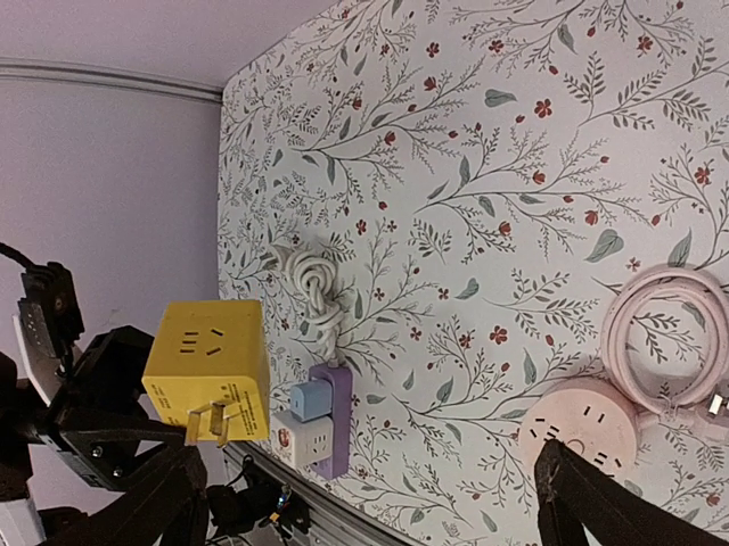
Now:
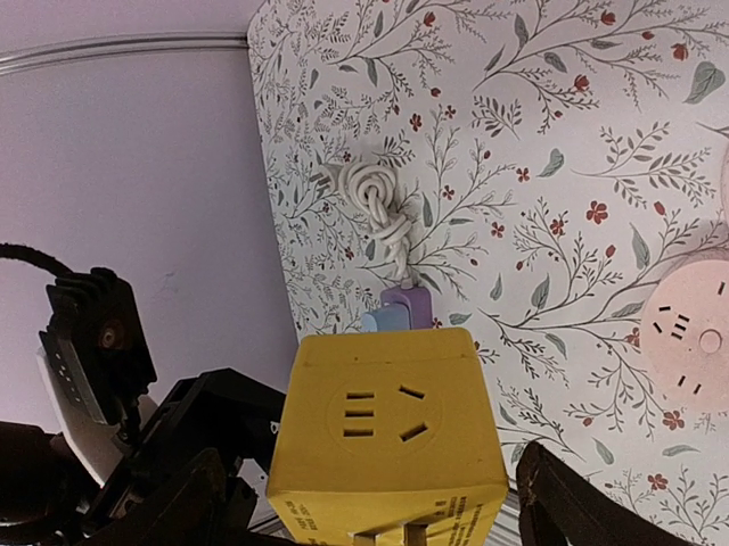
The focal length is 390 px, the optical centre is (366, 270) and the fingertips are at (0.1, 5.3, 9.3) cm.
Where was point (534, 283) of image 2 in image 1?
[440, 382]
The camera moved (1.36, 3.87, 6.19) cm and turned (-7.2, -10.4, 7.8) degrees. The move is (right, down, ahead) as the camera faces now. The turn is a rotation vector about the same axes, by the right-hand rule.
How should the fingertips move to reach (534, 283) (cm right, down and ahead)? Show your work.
In image 1: (440, 382)
Lens distortion: too large to triangulate
Depth: about 30.0 cm
Right of the camera: about 13.9 cm
Down from the camera: about 1.1 cm
Offset = (right, down, depth) - fingertips = (13.9, 1.1, 30.0) - (0.1, 5.3, 9.3) = (13.8, -4.2, 20.7) cm
Between the fingers? no
